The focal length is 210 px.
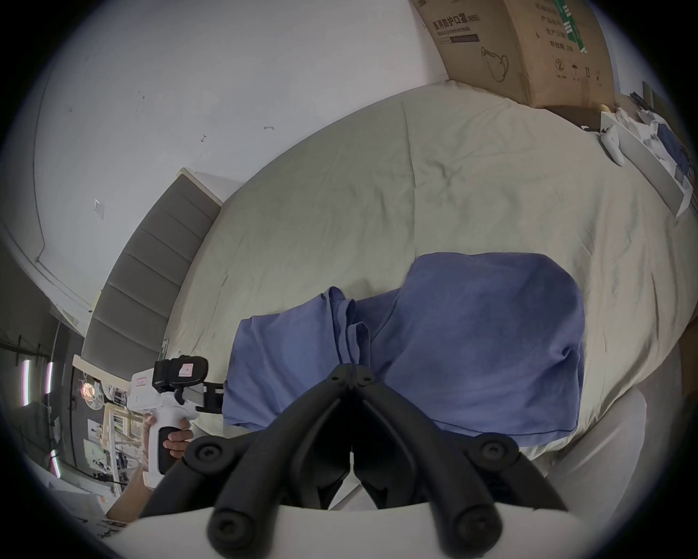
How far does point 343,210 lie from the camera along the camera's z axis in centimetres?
35.9

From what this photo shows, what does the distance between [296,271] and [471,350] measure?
0.919 ft

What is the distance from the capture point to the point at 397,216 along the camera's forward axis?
0.288 metres

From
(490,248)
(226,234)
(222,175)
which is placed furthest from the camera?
(222,175)

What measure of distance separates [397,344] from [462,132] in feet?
1.446

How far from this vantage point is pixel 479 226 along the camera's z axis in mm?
215

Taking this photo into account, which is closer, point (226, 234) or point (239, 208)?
point (226, 234)

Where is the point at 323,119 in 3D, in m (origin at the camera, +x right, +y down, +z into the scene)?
(-0.125, -0.785, 0.815)

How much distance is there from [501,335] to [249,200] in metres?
0.889

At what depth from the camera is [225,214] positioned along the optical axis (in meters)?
0.891

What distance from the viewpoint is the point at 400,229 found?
274 mm

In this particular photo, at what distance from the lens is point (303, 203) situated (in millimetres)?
454

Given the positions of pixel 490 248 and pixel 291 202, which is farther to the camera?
pixel 291 202

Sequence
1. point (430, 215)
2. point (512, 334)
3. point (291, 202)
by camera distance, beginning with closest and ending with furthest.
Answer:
point (512, 334) → point (430, 215) → point (291, 202)

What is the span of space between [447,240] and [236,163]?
1.225 meters

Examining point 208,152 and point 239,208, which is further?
point 208,152

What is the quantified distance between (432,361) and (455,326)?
0.118ft

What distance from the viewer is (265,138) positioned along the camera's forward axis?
0.864 m

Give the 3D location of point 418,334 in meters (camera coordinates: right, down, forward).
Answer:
(0.063, 0.049, 0.176)

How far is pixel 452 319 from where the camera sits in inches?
6.42

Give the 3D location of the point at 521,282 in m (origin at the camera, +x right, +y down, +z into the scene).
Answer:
(0.148, 0.002, 0.137)

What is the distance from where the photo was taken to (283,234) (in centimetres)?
42.7

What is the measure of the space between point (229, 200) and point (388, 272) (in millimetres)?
1181
